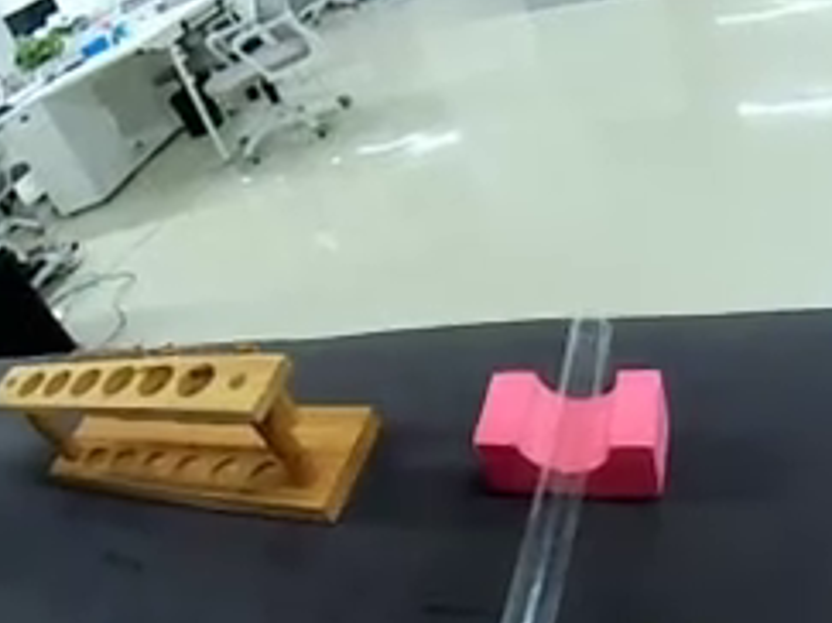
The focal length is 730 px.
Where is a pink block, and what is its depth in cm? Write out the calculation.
Position in the image: (607, 433)
Edge pixels: (477, 434), (665, 434)
Apparent span = 665 - 477 = 188 px
Real span ≈ 8.1 cm
Depth = focal length · real span / apparent span = 730 · 8.1 / 188 = 31.5 cm
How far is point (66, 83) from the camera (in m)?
3.12
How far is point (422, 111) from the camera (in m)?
2.91
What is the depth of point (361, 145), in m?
2.86
